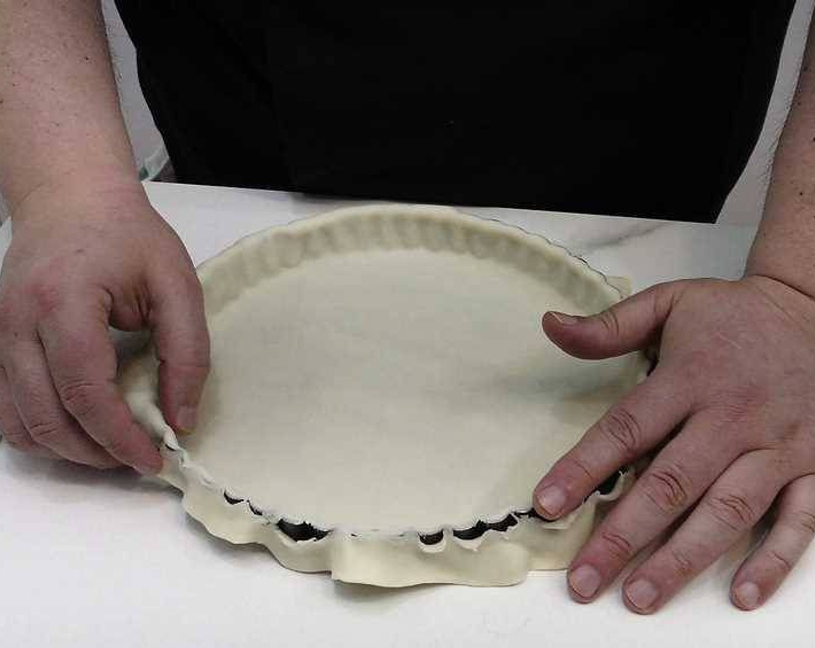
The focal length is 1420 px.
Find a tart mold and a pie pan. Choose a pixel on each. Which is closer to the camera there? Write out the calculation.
Tart mold: at (373, 547), depth ≈ 63.2 cm
Pie pan: at (389, 396), depth ≈ 72.2 cm
Compare the depths: 63.2 < 72.2
Answer: tart mold
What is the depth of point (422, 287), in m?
0.784
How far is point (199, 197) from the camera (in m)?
0.875
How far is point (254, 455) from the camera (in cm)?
68.9
